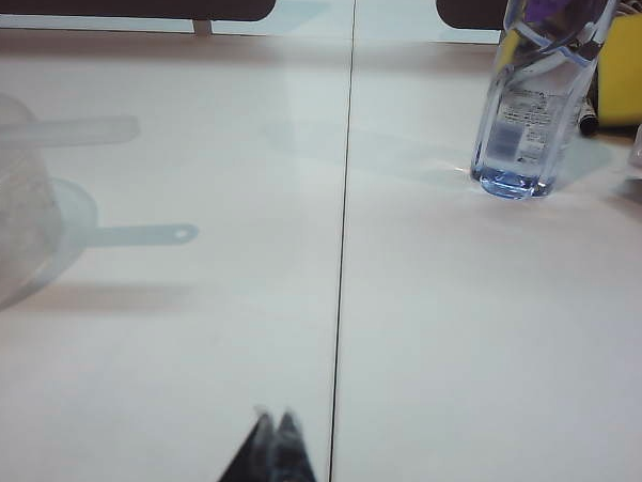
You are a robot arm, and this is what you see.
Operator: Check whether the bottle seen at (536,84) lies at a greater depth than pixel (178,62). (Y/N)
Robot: N
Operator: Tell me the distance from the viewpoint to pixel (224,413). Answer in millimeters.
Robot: That's 229 mm.
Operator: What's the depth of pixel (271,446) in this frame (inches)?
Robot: Close to 3.3 in.
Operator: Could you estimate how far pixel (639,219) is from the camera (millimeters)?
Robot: Approximately 351 mm.
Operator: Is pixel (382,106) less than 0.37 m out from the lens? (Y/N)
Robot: N
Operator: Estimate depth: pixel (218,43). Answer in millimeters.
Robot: About 629 mm from the camera.
